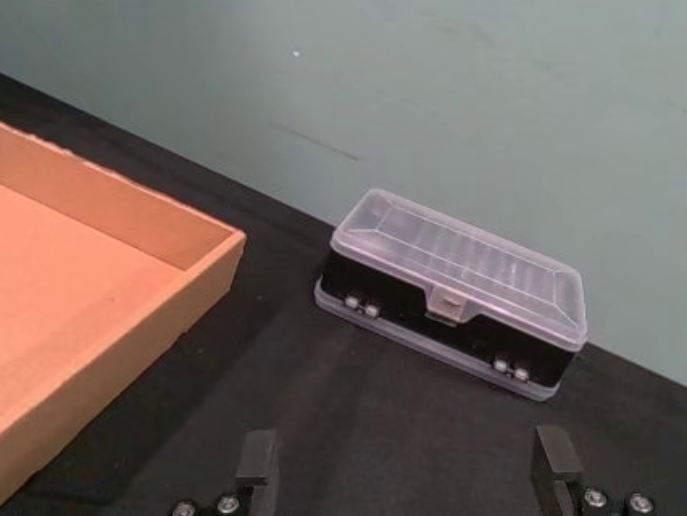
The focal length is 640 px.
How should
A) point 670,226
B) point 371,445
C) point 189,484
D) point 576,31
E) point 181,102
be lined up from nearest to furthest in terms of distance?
1. point 189,484
2. point 371,445
3. point 576,31
4. point 670,226
5. point 181,102

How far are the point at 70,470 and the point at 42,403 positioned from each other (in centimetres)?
4.2

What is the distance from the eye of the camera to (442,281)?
360 millimetres

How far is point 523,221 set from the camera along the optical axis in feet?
2.29

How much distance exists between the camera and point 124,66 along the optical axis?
0.81 metres

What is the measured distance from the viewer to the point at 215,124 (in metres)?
0.79

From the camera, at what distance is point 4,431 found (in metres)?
0.20

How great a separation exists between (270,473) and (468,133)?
1.918ft

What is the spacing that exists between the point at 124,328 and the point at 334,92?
0.52 m

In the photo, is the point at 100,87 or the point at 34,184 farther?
the point at 100,87

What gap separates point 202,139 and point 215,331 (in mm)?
518

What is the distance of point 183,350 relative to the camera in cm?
32.1

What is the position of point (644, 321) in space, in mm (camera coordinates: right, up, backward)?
(331, -70, -692)

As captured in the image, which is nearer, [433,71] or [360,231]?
[360,231]

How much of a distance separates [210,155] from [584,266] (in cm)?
47.4

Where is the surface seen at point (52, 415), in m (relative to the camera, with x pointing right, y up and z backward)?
(-0.103, -0.056, -0.229)

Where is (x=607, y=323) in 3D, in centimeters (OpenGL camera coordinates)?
(29.6, -7.3, -70.9)

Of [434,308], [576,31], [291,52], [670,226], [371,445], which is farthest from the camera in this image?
[291,52]

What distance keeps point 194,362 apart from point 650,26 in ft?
1.71

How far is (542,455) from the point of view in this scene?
0.496ft

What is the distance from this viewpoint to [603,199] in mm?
657

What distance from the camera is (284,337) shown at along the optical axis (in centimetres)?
35.3

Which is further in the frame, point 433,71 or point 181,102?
point 181,102
